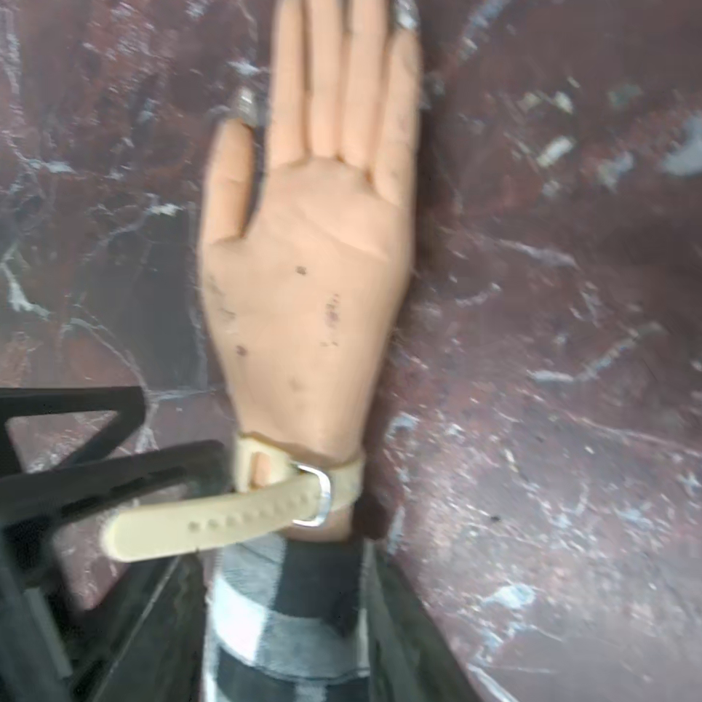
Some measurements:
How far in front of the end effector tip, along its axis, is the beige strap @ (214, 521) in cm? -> 3.7 centimetres
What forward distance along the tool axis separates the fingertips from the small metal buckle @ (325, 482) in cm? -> 6.0 centimetres
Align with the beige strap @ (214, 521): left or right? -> Left
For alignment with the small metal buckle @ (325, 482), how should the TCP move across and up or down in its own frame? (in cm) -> 1.4 centimetres to the right, 3.8 centimetres down
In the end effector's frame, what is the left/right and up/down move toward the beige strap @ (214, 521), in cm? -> 2.1 centimetres to the left, 2.9 centimetres down
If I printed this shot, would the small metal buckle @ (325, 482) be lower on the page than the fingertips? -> No
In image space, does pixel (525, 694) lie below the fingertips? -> Yes
